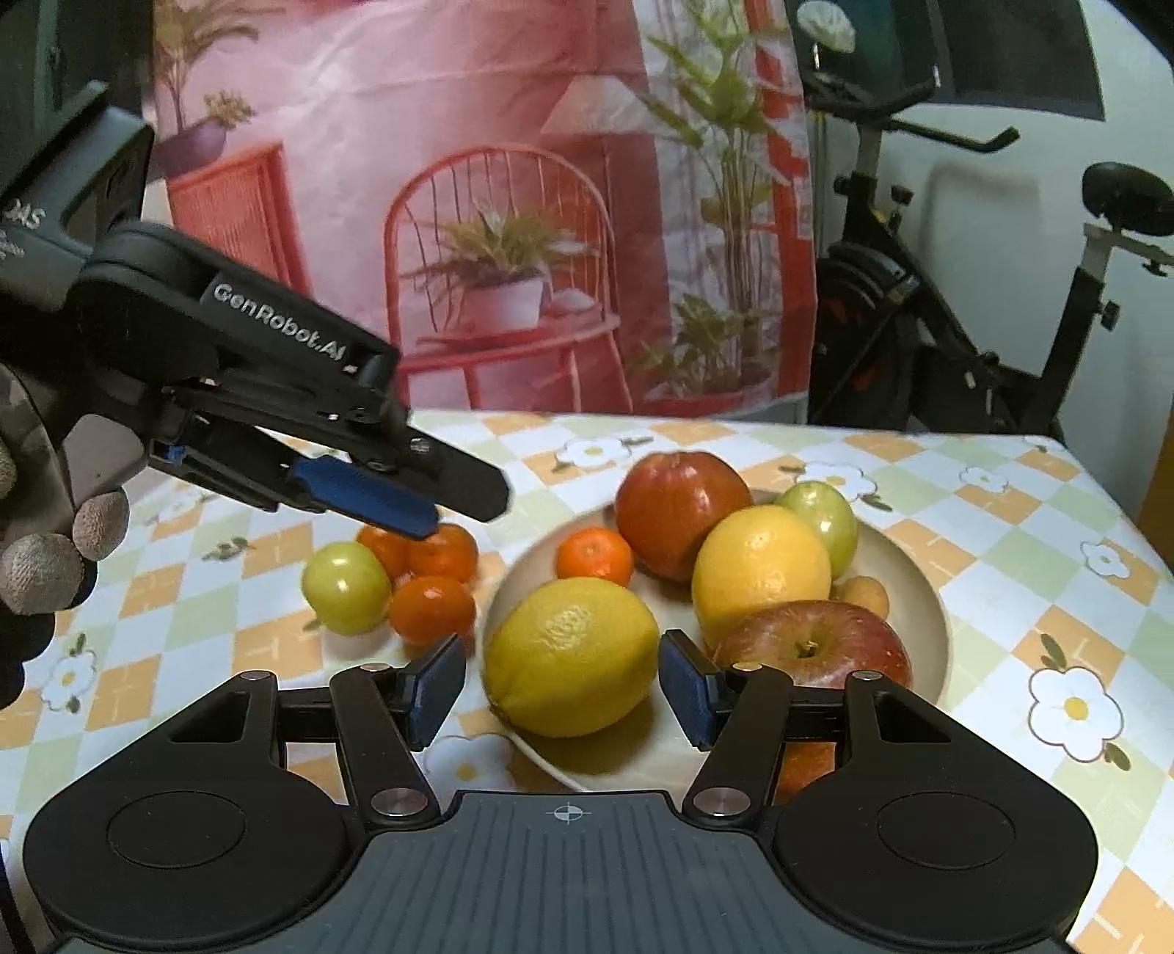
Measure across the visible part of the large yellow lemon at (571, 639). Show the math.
Actual size: about 5.6 cm
Endpoints: (568, 738), (574, 576)
Apparent size = sqrt((574 - 568)^2 + (738 - 576)^2) = 162 px
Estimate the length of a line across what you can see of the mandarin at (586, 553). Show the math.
Actual size: about 3.6 cm
Endpoints: (557, 549), (634, 560)
Apparent size = sqrt((634 - 557)^2 + (560 - 549)^2) = 78 px
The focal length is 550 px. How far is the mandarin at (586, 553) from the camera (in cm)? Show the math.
Distance from the camera = focal length * actual size / apparent size = 550 * 3.6 / 78 = 25.4 cm
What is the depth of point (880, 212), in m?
0.940
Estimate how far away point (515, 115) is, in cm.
74.8
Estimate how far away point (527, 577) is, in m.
0.260
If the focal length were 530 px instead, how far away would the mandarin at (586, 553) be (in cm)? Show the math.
Distance from the camera = focal length * actual size / apparent size = 530 * 3.6 / 78 = 24.5 cm
